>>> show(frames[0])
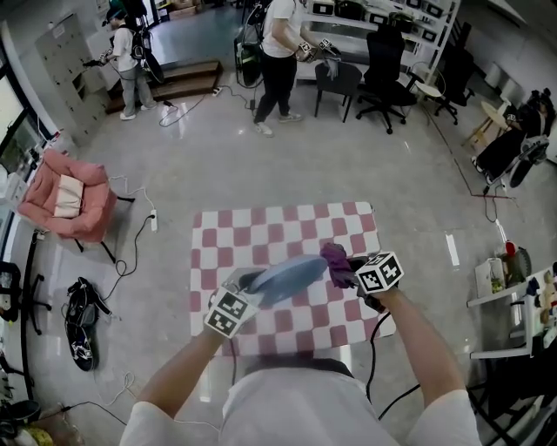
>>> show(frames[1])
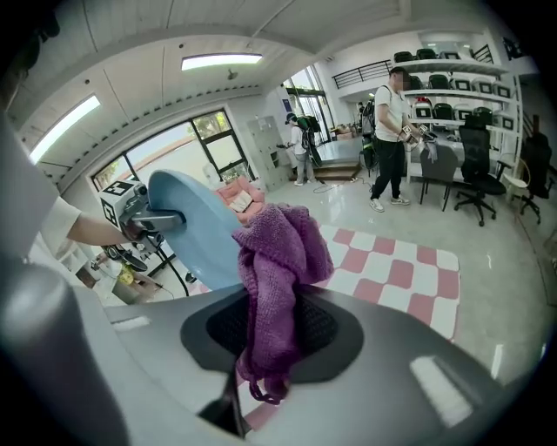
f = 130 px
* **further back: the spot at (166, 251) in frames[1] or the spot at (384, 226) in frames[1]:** The spot at (166, 251) in frames[1]
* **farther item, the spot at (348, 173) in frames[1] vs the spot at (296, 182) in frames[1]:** The spot at (296, 182) in frames[1]
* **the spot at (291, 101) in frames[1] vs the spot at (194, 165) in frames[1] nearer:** The spot at (194, 165) in frames[1]
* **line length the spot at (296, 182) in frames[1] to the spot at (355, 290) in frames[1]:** 3.24m
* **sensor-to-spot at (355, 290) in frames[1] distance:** 0.29m
